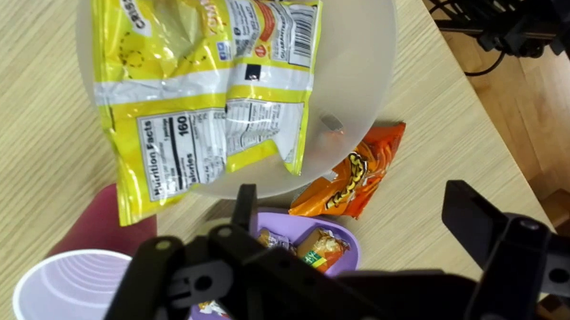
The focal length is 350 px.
1. Is it the yellow snack bag at (206, 85) or the spot at (172, 250) that's farther from the camera? Use a full sentence.
Ranking the yellow snack bag at (206, 85) and the spot at (172, 250) by depth, the farther comes out as the yellow snack bag at (206, 85).
2. From the camera, how far is the spot at (447, 39), in millimetres? A rough figure will do. Use a full sentence.
The distance between the lens and the spot at (447, 39) is 1107 mm.
3. The spot at (421, 150) closer than 300 mm to the lens?
Nope.
4. Give the depth of the spot at (336, 67) relative to the camera. Report lengths in millimetres. A rough figure will do. Use a full sentence.
Measured from the camera, the spot at (336, 67) is 297 mm away.
5. How far away from the viewer does the spot at (188, 144) sit, in millimetres? A rough figure will do. Use a full sentence.
The camera is separated from the spot at (188, 144) by 195 mm.
